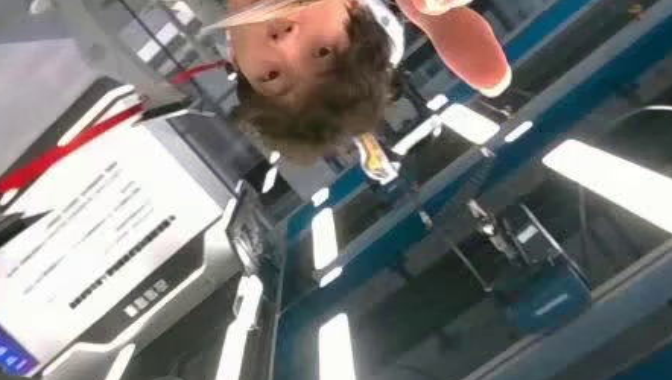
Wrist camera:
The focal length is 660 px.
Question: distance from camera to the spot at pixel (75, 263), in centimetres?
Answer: That's 788 centimetres.

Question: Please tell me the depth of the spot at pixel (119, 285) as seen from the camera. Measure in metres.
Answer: 8.03 metres or so.

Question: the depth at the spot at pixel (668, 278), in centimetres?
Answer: It's roughly 239 centimetres from the lens.

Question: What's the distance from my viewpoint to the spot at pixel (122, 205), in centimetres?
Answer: I'd say 773 centimetres.

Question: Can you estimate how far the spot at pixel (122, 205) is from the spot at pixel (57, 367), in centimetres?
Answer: Close to 252 centimetres.

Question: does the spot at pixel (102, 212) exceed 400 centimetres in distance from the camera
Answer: yes

